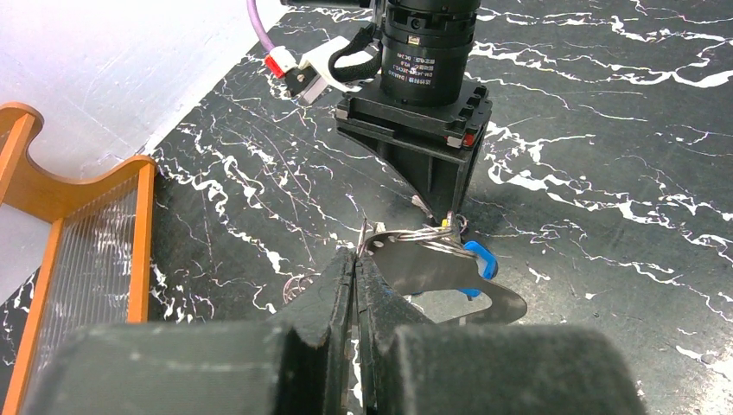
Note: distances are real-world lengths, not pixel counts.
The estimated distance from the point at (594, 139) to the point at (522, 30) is 6.6 inches.
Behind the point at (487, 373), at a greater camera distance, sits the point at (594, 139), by 11.1 inches.
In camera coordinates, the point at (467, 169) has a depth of 10.3 inches.
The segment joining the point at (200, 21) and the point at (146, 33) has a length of 3.3 inches.
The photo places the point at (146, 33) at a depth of 21.3 inches.
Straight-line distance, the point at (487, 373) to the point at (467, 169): 9.6 inches.
